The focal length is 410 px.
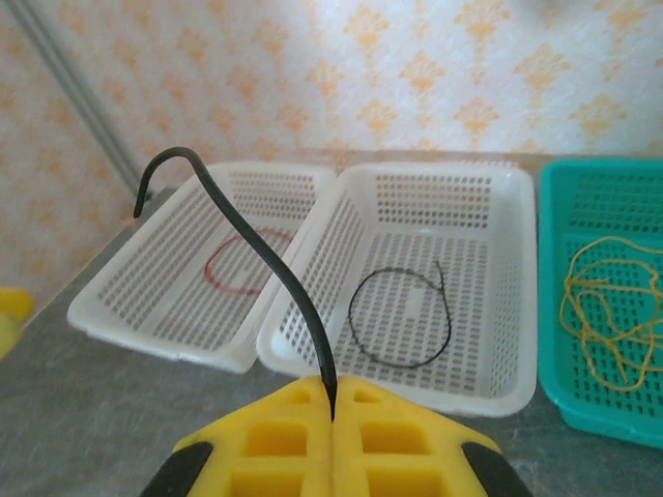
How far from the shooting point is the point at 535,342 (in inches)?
14.08

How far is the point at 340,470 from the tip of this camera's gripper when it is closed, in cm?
3.6

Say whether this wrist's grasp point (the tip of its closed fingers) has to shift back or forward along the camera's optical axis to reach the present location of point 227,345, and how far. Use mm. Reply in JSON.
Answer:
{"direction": "forward", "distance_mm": 328}

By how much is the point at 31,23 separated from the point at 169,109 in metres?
0.25

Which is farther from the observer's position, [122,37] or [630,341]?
[122,37]

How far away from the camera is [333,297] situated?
53.9 cm

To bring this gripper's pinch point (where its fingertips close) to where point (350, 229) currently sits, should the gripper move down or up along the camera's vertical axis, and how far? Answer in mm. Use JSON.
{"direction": "up", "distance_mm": 59}

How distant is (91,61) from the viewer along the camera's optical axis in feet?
2.36

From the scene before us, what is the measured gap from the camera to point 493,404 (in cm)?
32.7

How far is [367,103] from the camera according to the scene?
0.59 meters

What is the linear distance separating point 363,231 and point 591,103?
340 mm

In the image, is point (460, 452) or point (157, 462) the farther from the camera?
point (157, 462)

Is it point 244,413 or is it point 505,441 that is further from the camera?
point 505,441

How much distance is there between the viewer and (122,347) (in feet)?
1.92

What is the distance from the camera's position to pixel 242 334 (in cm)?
42.9

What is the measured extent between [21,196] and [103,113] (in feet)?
0.71

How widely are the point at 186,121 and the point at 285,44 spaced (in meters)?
0.27

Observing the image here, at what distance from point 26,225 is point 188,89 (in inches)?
14.95

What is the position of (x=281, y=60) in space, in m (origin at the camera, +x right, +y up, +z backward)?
(-0.080, 0.272, -0.593)

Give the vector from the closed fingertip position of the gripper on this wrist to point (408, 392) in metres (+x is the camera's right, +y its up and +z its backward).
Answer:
(0.062, -0.092, -0.254)

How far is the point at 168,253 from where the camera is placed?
633mm

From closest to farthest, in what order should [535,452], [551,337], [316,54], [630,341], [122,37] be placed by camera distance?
[551,337], [535,452], [630,341], [316,54], [122,37]

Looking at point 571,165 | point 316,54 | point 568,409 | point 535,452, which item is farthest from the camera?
point 316,54

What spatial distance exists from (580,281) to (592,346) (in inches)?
3.59

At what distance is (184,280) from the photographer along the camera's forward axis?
64.8 centimetres

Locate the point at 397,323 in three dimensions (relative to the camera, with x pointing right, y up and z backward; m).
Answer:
(0.079, -0.100, -0.517)

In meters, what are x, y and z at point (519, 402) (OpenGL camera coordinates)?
(0.148, -0.127, -0.324)
